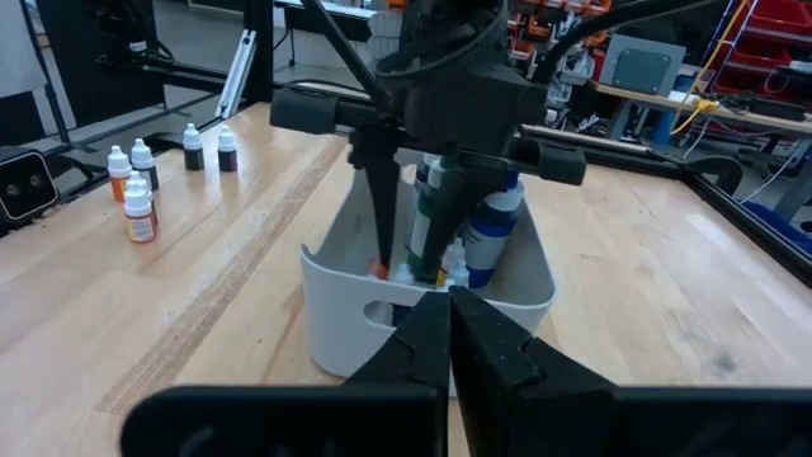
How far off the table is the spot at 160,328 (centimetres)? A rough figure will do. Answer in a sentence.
Relative to the table, the height of the spot at 160,328 is 0 cm.
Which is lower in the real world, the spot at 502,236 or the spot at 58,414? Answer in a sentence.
The one that's lower is the spot at 58,414.
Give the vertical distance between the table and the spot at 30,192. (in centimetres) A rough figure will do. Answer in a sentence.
The spot at 30,192 is 2 cm above the table.
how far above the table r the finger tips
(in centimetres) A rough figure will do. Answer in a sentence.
The tool tip's height over the table is 14 cm.
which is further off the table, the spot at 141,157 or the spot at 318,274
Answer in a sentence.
Of the spot at 141,157 and the spot at 318,274, the spot at 318,274 is higher.
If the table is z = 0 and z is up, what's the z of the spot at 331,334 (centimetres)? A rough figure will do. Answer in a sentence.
Measured up from the table, the spot at 331,334 is at 4 cm.
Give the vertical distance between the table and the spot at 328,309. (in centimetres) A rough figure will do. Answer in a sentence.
The spot at 328,309 is 6 cm above the table.
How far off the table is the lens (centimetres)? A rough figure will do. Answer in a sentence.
The lens's height over the table is 20 cm.
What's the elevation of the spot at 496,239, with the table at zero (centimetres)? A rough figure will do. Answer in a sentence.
Relative to the table, the height of the spot at 496,239 is 5 cm.
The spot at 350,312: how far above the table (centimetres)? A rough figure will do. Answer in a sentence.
The spot at 350,312 is 6 cm above the table.
